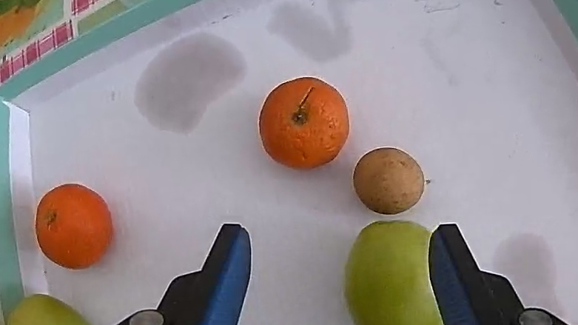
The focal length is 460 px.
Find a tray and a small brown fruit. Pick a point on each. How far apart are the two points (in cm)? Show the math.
Tray: at (463, 53), depth ≈ 20.4 cm
Small brown fruit: at (389, 180), depth ≈ 16.7 cm
Difference in the image plane ≈ 6.6 cm
Depth difference = 20.4 - 16.7 = 3.7 cm
Total distance = sqrt(difference in the image plane^2 + depth difference^2) = sqrt(6.6^2 + 3.7^2) = 7.6 cm
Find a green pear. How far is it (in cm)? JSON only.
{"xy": [389, 294], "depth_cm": 14.2}
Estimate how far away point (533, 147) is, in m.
0.18
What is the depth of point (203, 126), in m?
0.21
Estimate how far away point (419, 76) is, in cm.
20.3
